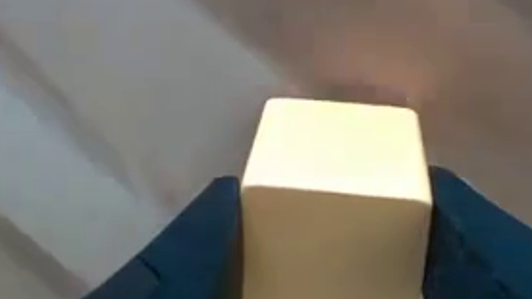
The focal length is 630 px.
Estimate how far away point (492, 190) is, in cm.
12.3
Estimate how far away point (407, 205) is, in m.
0.090
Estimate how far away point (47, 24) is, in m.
0.140
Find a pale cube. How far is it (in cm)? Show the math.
Position in the image: (338, 209)
Edges: (243, 211), (429, 225)
Size in the image = sqrt((429 - 243)**2 + (225 - 211)**2) = 187 px
Actual size ~ 2.8 cm
Depth = focal length * actual size / size in the image = 630 * 2.8 / 187 = 9.4 cm
